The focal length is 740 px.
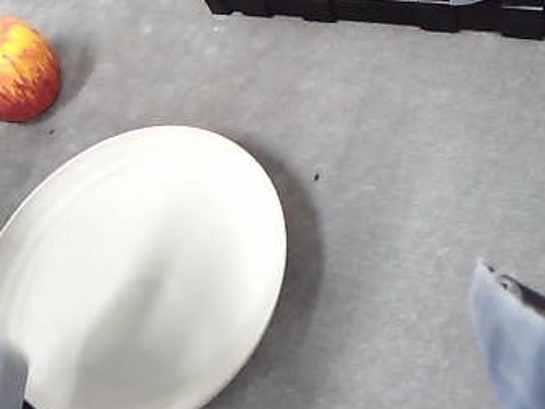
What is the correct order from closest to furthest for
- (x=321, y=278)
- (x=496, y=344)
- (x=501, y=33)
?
(x=496, y=344) → (x=321, y=278) → (x=501, y=33)

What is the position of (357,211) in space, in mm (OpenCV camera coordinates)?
(47, 4, 414)

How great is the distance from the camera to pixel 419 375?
1.188ft

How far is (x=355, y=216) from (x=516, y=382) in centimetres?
30.0

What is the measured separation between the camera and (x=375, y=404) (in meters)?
0.363

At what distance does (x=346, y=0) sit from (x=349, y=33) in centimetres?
2.2

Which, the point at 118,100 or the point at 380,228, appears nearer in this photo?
the point at 380,228

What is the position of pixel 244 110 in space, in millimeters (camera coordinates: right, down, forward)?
(-18, -61, 477)

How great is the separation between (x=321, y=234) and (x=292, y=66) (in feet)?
0.417

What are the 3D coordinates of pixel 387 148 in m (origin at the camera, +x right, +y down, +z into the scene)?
(0.066, -0.033, 0.427)

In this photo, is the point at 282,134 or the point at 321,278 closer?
the point at 321,278

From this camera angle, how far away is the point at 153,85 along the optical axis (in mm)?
516

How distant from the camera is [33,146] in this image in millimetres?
528

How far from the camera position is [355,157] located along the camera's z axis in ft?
1.412

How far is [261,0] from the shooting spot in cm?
49.5

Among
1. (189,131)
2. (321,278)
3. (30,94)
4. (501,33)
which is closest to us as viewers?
(321,278)

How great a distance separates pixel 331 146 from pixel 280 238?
2.77 inches

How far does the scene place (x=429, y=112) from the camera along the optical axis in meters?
0.428

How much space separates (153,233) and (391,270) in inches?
5.91

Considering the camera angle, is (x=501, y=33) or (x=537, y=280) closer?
(x=537, y=280)

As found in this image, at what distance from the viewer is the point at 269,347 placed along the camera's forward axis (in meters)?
0.395

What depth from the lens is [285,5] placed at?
0.492 metres

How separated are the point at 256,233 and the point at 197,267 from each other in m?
0.041
